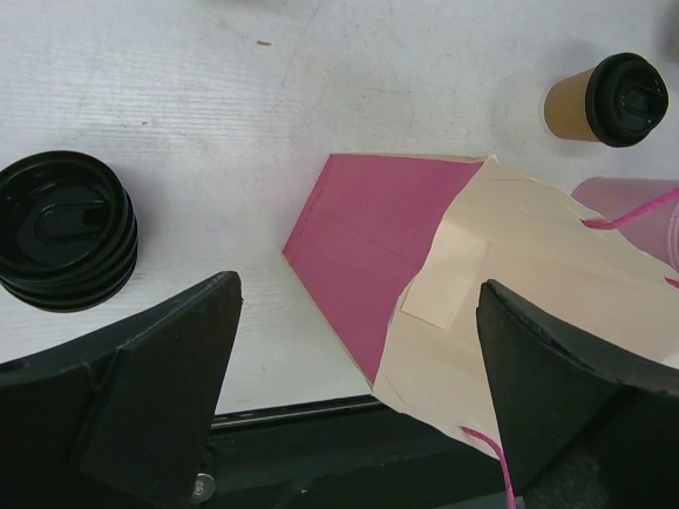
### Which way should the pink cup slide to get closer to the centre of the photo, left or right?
Left.

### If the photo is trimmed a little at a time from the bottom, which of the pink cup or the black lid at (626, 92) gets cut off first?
The pink cup.

